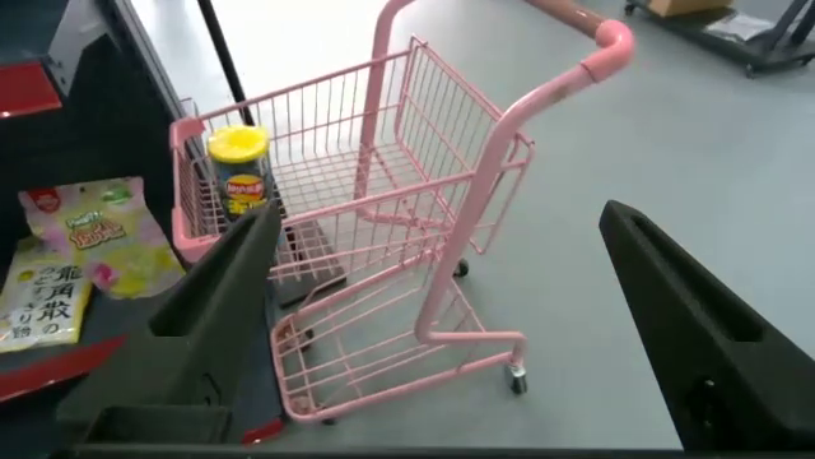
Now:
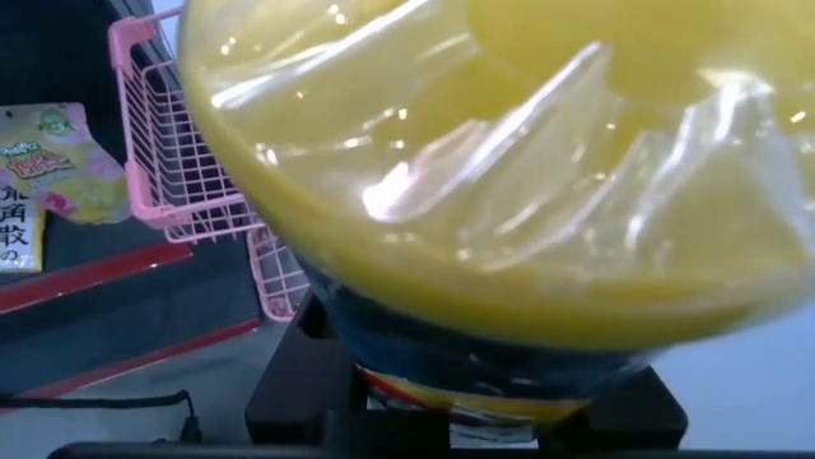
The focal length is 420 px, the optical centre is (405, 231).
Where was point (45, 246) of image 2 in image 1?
[84, 321]
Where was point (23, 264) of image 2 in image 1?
[61, 336]
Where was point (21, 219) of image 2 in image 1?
[67, 296]
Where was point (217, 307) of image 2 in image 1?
[237, 409]
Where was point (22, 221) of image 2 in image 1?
[68, 297]
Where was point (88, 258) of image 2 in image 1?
[122, 328]
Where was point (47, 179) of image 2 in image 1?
[100, 249]
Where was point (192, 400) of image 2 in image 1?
out of view
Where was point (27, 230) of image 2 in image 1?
[71, 304]
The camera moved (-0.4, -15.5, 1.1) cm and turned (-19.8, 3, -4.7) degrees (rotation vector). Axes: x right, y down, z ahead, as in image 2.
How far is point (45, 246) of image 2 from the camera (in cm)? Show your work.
Match in image 1: (84, 321)
Lens distortion: small
Without the rotation = (84, 321) rotated by (19.8, -3, 4.7) degrees = (48, 146)
Parallax in y = 146 - 246 = -100 px
Pixels from centre = 146 - 231 = -85 px
Depth = (focal length × move down - pixels from centre × move ahead) / parallax = (420 × (-15.5) - (-85) × 1.1) / (-100) = (-6510 - (-93.5)) / (-100) = -6416.5 / (-100) = 64.2 cm
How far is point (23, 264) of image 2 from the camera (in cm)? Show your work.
Match in image 1: (61, 336)
Lens distortion: small
Without the rotation = (61, 336) rotated by (19.8, -3, 4.7) degrees = (26, 160)
Parallax in y = 160 - 264 = -104 px
Pixels from centre = 160 - 231 = -71 px
Depth = (focal length × move down - pixels from centre × move ahead) / parallax = (420 × (-15.5) - (-71) × 1.1) / (-104) = (-6510 - (-78.1)) / (-104) = -6431.9 / (-104) = 61.8 cm
